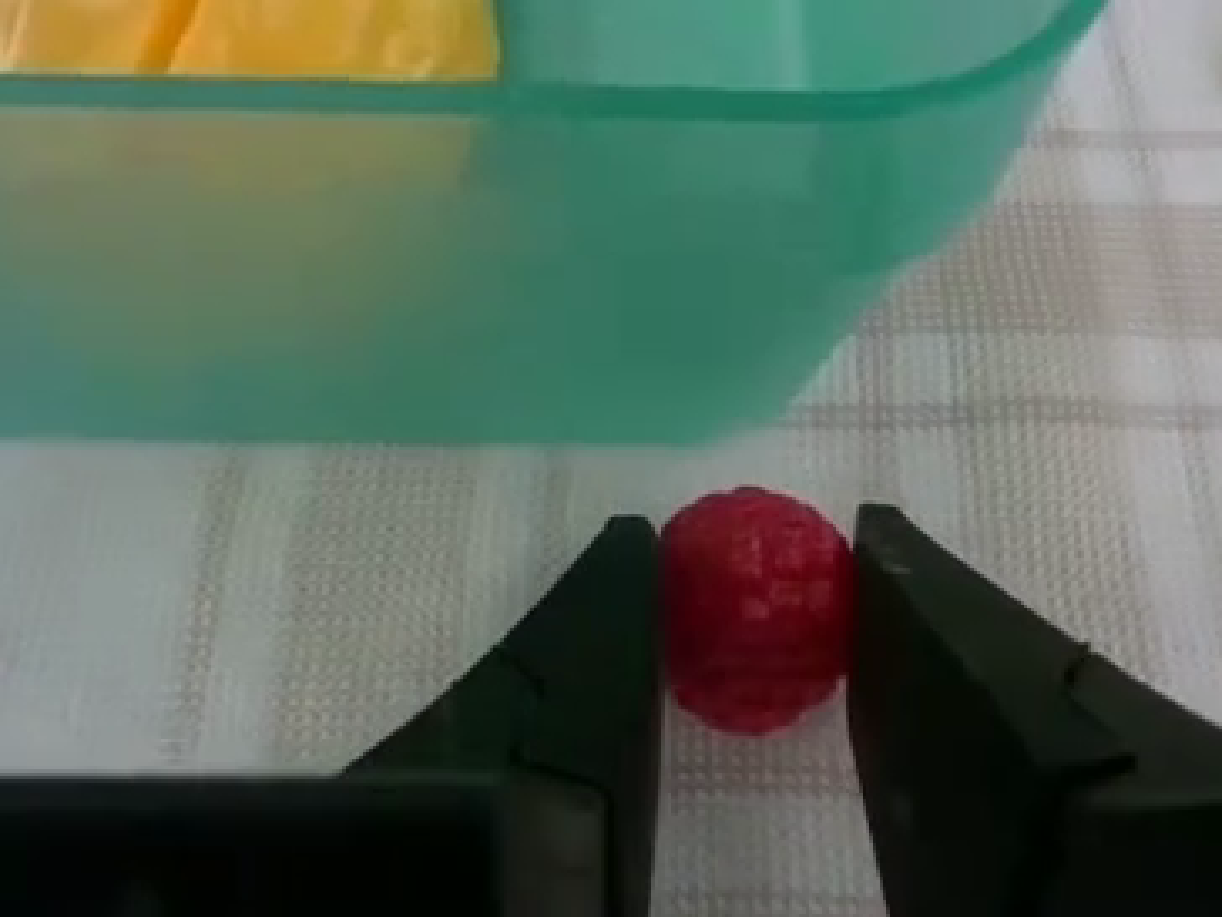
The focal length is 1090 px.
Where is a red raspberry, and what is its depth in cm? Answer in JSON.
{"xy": [757, 555], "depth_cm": 9.6}
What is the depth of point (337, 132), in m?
0.065
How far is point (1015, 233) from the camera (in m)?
0.135
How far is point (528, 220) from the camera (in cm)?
7.5
